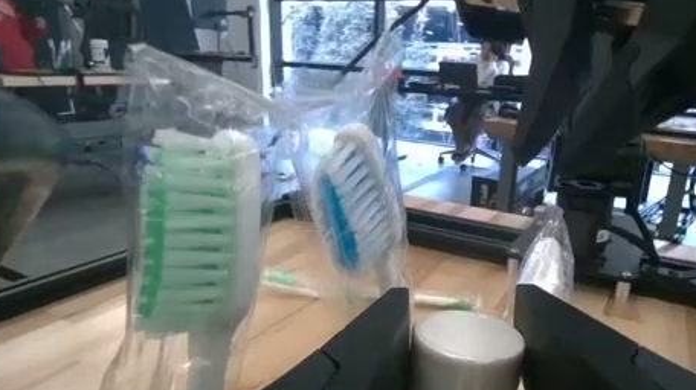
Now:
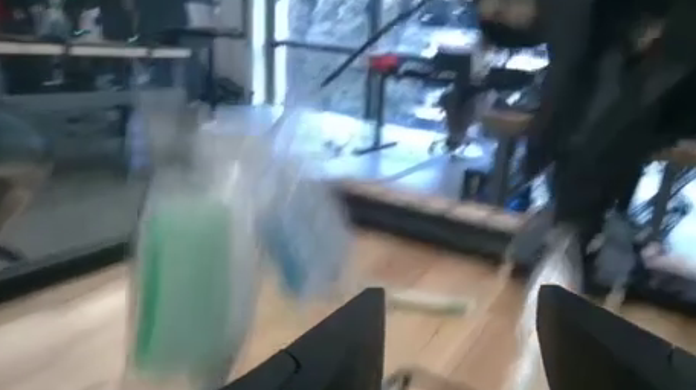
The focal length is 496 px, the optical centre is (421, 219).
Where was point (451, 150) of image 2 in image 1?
[459, 160]
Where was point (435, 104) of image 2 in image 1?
[442, 117]
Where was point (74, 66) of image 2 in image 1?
[88, 96]
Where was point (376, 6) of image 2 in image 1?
[379, 24]
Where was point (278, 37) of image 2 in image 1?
[285, 58]
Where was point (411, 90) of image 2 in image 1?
[417, 105]
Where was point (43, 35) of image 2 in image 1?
[58, 68]
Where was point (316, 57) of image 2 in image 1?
[323, 75]
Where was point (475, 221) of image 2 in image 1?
[484, 219]
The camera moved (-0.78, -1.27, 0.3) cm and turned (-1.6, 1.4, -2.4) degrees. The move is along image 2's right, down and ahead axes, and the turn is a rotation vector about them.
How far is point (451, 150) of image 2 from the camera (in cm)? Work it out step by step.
Match in image 1: (459, 160)
Lens distortion: small
Without the rotation = (459, 160) rotated by (1.6, -1.4, 2.4) degrees = (450, 147)
Disparity in y = 147 - 150 = -3 px, too small to triangulate
Depth by eye: about 394.3 cm
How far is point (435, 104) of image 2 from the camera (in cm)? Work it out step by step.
Match in image 1: (442, 117)
Lens distortion: small
Without the rotation = (442, 117) rotated by (1.6, -1.4, 2.4) degrees = (435, 103)
Disparity in y = 103 - 104 = -1 px, too small to triangulate
Depth by eye: about 405.2 cm
